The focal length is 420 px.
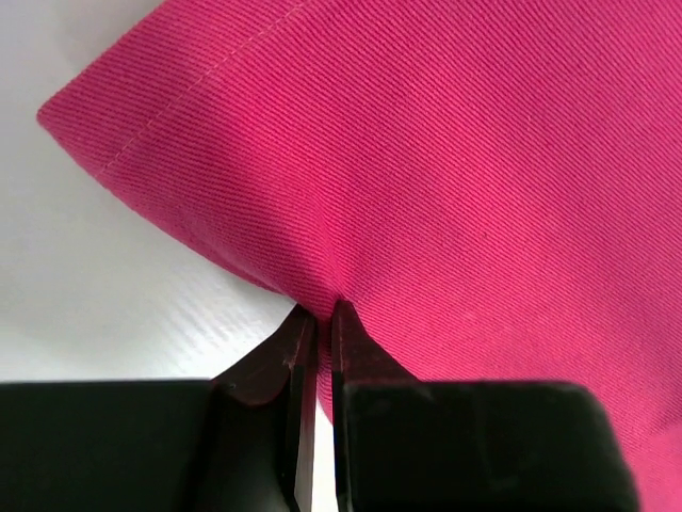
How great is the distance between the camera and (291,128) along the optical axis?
129 millimetres

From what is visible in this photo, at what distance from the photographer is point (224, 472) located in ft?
0.137

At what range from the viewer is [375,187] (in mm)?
142

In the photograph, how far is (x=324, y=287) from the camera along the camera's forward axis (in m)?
0.146

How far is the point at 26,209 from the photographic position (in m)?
0.123

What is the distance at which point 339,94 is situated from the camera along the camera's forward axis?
0.422ft

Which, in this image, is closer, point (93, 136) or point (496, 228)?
point (93, 136)

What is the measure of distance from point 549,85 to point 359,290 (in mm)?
95

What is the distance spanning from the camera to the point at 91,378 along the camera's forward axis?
0.152m

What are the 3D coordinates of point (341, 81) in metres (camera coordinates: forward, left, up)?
(0.127, 0.001, 0.055)

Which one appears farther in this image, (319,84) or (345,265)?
(345,265)

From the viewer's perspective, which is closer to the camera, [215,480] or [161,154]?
[215,480]

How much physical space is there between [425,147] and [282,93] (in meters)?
0.049

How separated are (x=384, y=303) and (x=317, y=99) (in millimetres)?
77

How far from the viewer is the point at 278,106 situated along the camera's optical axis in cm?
12.5

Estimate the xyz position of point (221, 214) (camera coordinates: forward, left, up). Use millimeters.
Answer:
(132, 39, 15)

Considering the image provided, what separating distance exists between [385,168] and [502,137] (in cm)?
4.2

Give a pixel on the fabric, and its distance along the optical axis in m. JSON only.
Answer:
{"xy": [448, 160], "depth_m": 0.141}
